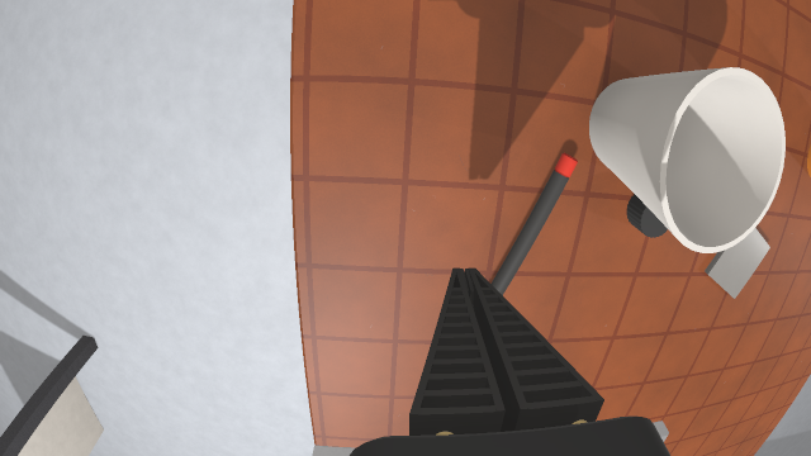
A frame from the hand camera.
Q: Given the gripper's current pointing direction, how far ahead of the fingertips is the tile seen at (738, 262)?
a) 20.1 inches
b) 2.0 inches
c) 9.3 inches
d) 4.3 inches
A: b) 2.0 inches
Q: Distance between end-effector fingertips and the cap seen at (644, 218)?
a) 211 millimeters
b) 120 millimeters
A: b) 120 millimeters
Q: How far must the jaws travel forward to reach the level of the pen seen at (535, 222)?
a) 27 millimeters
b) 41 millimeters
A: b) 41 millimeters
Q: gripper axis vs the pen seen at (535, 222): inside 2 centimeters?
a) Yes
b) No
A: b) No
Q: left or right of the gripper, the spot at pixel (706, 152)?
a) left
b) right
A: b) right
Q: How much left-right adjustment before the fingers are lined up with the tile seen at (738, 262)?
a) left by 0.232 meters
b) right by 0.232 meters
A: b) right by 0.232 meters
